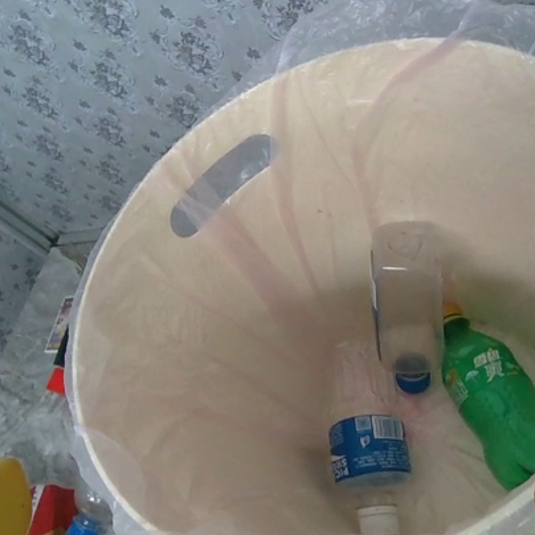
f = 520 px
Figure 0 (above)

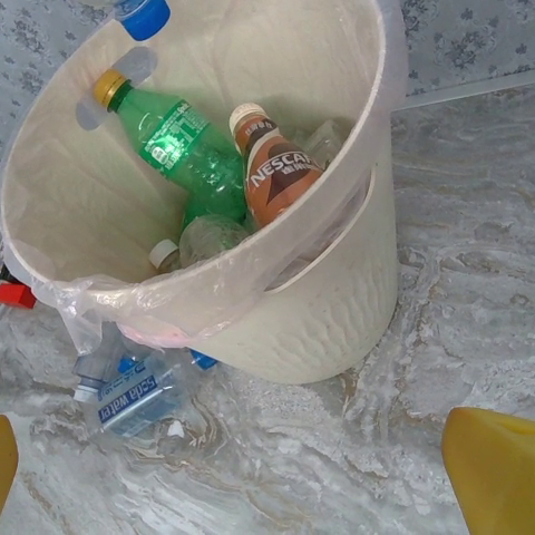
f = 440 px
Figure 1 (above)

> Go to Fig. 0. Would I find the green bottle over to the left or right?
Right
